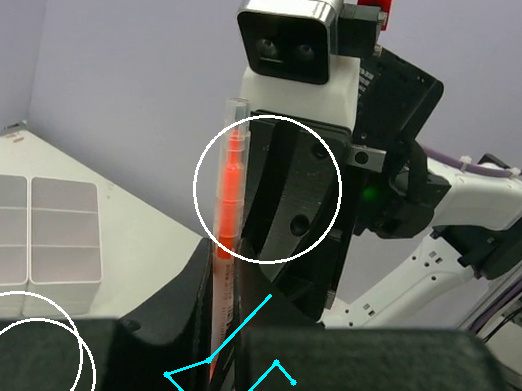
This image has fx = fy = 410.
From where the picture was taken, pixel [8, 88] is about 0.835 metres away.
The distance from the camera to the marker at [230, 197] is 0.133 metres.
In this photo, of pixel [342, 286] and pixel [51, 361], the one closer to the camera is pixel [51, 361].
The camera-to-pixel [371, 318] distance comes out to 0.514 metres.
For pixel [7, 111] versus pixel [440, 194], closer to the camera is pixel [440, 194].
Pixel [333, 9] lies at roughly 0.164 metres from the camera.
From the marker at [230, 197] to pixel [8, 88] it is 0.904 metres.
